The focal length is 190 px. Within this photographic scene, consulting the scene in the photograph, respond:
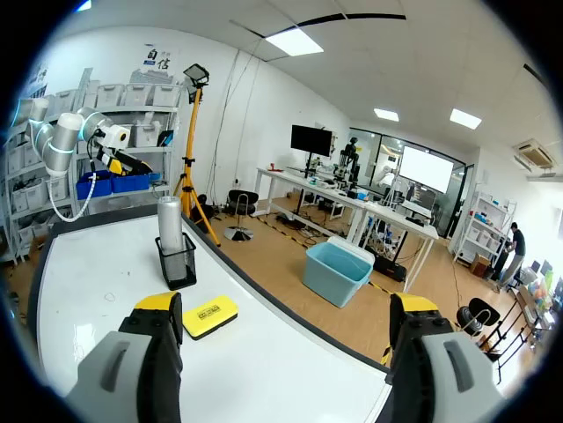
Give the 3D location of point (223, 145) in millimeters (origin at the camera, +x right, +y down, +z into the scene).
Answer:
(-960, -1065, 2569)

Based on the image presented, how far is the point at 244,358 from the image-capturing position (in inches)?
9.24

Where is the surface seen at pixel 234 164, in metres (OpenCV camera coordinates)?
(-0.838, -0.836, 2.851)

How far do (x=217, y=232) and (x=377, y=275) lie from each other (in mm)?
1997

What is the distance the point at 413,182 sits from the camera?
170.5 cm

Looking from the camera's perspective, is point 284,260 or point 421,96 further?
point 421,96

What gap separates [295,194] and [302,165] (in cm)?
70.0

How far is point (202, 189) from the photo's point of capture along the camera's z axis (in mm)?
2574

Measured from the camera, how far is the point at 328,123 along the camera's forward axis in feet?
14.398

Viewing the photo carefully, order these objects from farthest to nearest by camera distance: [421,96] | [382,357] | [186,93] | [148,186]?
[421,96], [186,93], [148,186], [382,357]

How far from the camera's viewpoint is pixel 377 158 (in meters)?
5.005

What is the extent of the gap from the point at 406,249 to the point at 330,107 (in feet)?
12.773

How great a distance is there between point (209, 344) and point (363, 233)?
9.014 feet

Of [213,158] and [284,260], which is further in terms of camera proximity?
[213,158]

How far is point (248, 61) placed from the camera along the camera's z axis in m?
2.194

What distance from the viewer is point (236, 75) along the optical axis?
2187mm

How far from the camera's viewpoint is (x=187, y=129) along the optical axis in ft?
6.686

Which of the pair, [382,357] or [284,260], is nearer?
[382,357]

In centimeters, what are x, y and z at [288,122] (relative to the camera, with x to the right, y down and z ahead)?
(5.9, -186.9, 340.5)

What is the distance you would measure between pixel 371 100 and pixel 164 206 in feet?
14.329

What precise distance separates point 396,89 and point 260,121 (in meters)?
2.564

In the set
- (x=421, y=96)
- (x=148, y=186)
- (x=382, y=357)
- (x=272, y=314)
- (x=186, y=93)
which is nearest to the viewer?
(x=272, y=314)

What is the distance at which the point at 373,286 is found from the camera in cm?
168.0
